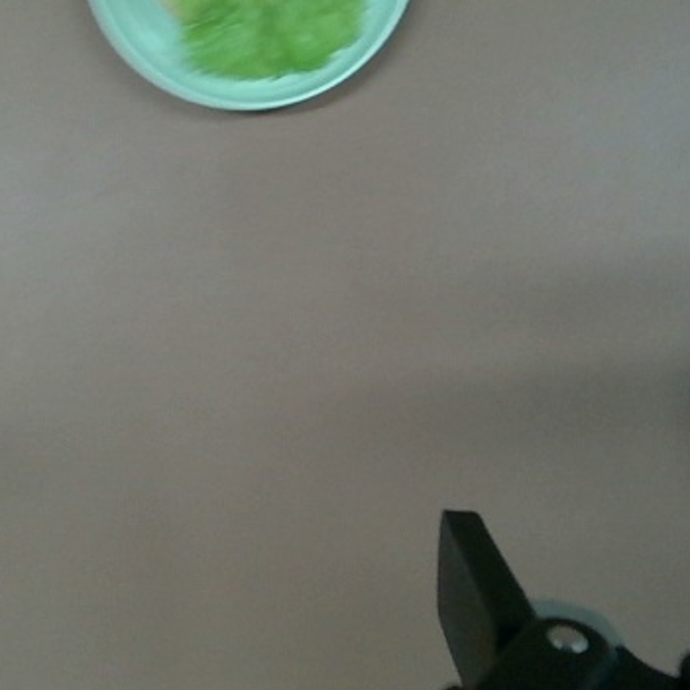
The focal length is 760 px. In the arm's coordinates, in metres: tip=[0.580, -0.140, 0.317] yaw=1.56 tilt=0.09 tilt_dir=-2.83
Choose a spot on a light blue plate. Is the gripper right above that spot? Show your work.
Light blue plate: pixel (140, 28)
Spot straight below the gripper: (262, 366)
Error right in the image ≈ -0.069 m
Error up in the image ≈ 0.209 m
Image right, in the arm's axes = (cos(yaw), sin(yaw)) = (cos(1.56), sin(1.56)) = (0.011, 1.000)
Image up, in the arm's axes = (-sin(yaw), cos(yaw)) = (-1.000, 0.011)
Move = error right × image right + error up × image up = -0.069 × (0.011, 1.000) + 0.209 × (-1.000, 0.011) = (-0.210, -0.067) m
New position = tip + move = (0.580, -0.140) + (-0.210, -0.067) = (0.370, -0.207) m
Length of the move = √((-0.210)² + (-0.067)²) = 0.220 m
Lined up (within 0.02 m)? 0.220 ≥ 0.02, so no
